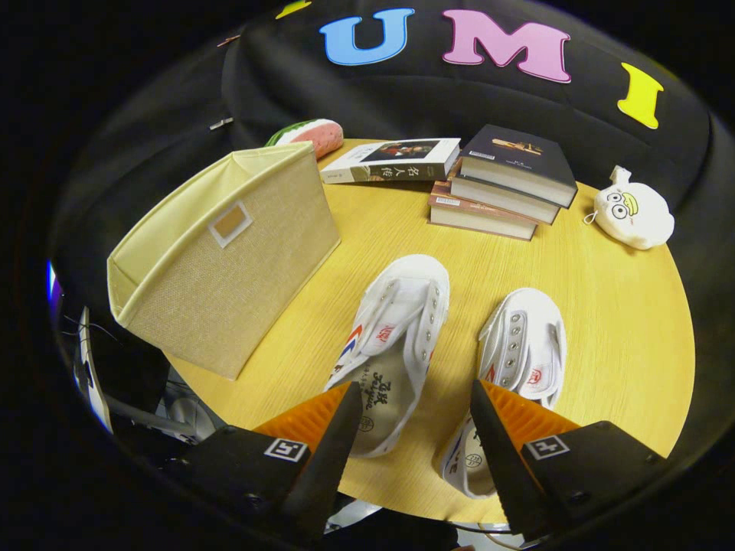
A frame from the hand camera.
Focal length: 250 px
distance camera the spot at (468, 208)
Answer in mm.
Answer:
335
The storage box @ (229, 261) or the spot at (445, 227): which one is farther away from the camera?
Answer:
spot at (445, 227)
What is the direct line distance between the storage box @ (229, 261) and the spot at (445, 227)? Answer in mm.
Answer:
306
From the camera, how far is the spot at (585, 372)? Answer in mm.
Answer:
185
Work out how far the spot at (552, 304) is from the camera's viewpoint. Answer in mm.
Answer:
197
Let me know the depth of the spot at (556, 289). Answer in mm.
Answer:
267
